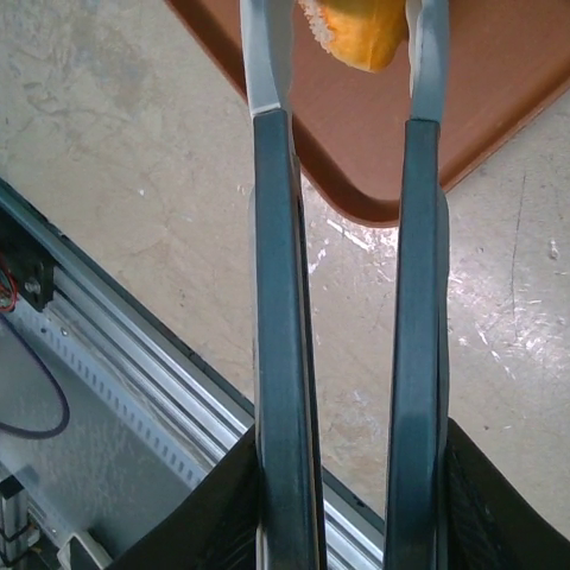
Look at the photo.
Horizontally in the image, which side of the gripper is the brown tray at (519,52) on?
1: left
2: right
Answer:
2
Getting the brown tray at (519,52) to the orange-brown fake bread loaf at (361,32) means moving it which way on screen, right or left?
1: right
2: left
Answer:
2
